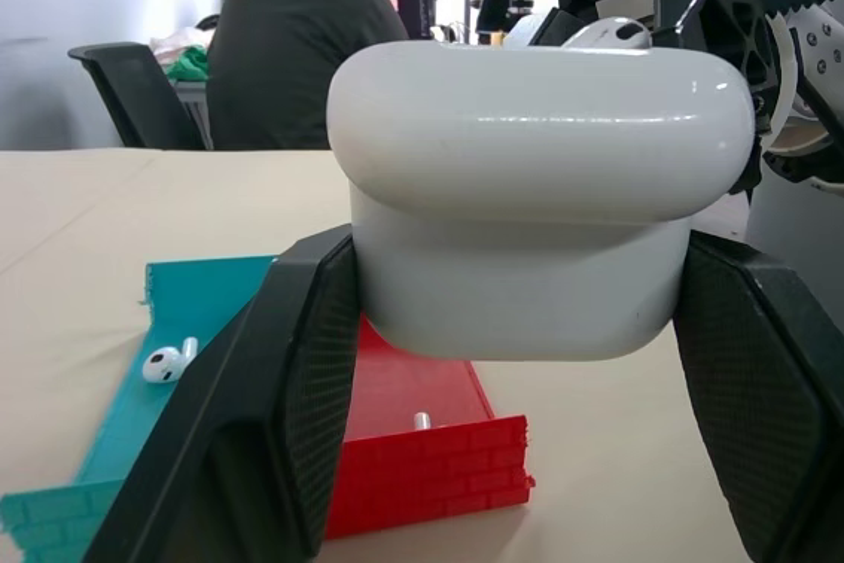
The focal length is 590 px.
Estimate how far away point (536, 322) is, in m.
0.086
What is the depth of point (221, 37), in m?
1.078
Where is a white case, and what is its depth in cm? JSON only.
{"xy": [539, 194], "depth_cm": 7.2}
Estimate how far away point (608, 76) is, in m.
0.074
